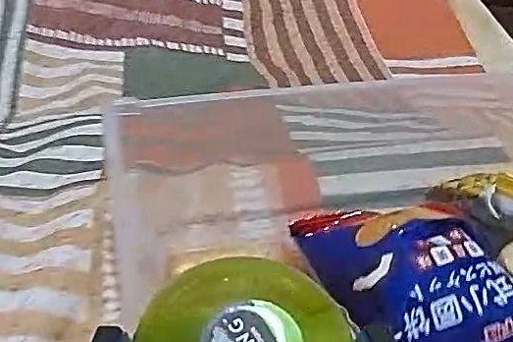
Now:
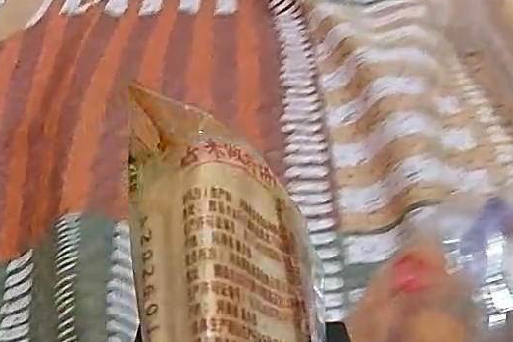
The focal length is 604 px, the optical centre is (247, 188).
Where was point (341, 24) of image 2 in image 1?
out of view
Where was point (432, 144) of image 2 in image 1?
out of view
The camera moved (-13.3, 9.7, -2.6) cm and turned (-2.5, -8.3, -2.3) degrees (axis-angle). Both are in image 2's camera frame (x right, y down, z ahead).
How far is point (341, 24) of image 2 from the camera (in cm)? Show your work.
Match in image 1: out of view, so can't triangulate
Estimated depth ≈ 30.1 cm
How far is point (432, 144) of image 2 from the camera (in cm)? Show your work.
Match in image 1: out of view, so can't triangulate
Estimated depth ≈ 24.1 cm
